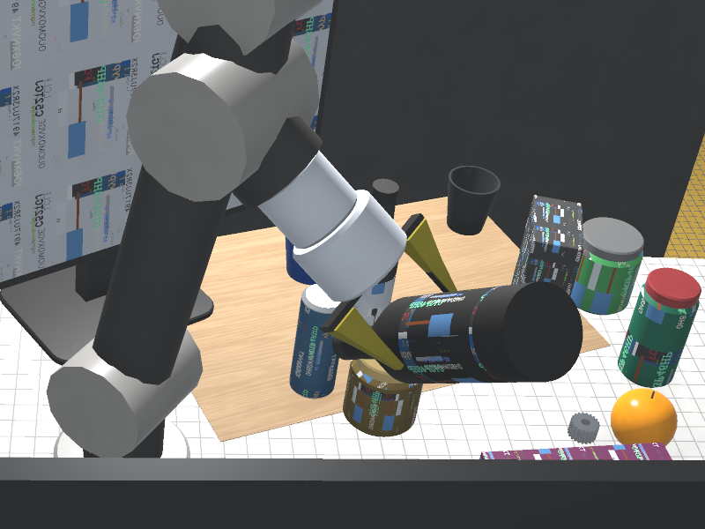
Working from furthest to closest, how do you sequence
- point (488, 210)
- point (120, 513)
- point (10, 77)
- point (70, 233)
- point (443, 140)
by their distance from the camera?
point (443, 140) → point (488, 210) → point (70, 233) → point (10, 77) → point (120, 513)

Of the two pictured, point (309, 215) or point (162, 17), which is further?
point (162, 17)

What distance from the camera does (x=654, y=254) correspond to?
2.335 m

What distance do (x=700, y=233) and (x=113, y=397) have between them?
2135 mm

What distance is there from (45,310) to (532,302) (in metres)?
0.781

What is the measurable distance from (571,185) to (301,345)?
2.716 feet

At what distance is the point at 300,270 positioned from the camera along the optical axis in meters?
1.745

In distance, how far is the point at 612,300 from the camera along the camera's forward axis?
1.772 metres

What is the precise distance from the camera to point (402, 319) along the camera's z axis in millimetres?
1145

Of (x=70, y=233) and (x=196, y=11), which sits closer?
(x=196, y=11)

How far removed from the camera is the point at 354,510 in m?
0.900

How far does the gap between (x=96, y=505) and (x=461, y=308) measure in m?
0.345

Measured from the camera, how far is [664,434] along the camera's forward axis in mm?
1547

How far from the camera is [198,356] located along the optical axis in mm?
1388

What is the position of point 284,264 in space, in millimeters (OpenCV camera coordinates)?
(-89, -1, 1789)

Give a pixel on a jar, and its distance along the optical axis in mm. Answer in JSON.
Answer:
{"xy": [659, 327], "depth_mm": 1625}

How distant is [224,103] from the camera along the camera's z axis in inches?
39.63

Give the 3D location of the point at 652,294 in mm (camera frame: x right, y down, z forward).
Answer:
(354, 36, 1617)
